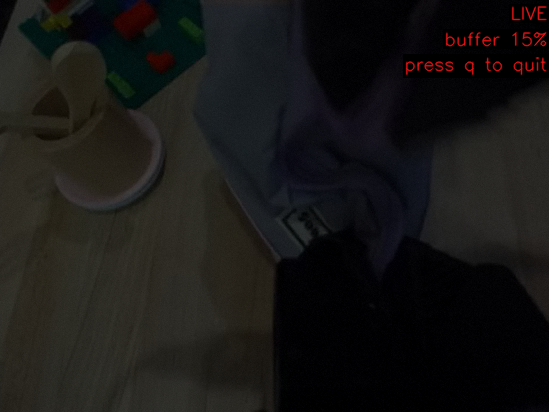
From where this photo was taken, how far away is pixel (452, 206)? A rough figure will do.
Approx. 267 mm
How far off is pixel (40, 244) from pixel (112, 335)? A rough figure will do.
Approx. 89 mm
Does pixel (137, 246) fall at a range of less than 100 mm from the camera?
No
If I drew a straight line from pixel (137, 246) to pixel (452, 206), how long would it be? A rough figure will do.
Approx. 208 mm
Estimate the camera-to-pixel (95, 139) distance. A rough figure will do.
Approx. 239 mm
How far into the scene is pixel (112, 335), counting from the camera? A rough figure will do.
Approx. 257 mm
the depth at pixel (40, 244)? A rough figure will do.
Approx. 289 mm
